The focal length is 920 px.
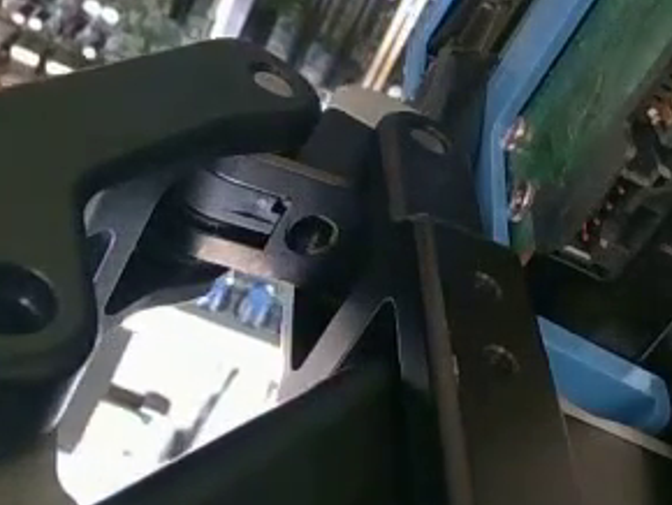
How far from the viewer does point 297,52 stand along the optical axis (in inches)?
18.86

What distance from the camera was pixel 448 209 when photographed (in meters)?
0.105

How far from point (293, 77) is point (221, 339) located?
11.51 inches

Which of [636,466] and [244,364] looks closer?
[636,466]

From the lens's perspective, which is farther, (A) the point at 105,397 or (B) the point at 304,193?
(A) the point at 105,397

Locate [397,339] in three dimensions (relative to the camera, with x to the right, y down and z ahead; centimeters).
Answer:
(0.6, 0.9, 9.5)

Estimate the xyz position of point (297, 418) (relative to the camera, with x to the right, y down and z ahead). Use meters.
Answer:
(-0.003, 0.014, 0.081)

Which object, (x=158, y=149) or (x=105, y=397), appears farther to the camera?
(x=105, y=397)

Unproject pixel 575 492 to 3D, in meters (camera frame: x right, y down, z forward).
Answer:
(0.019, 0.019, 0.074)

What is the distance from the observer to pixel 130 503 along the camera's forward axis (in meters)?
0.070

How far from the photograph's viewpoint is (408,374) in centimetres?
8.4

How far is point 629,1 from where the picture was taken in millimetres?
108

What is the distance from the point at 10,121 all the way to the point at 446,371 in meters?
0.046

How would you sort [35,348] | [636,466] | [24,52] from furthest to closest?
1. [24,52]
2. [636,466]
3. [35,348]

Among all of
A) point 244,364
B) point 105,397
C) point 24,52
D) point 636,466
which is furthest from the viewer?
point 105,397

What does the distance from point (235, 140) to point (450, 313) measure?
0.109 feet

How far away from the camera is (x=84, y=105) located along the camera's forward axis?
9.5 centimetres

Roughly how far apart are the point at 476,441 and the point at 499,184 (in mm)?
53

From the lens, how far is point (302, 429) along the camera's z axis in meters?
0.080

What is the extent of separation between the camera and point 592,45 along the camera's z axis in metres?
0.114

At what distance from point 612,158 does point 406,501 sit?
47 millimetres

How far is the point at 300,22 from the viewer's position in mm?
469

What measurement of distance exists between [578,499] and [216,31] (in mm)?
355
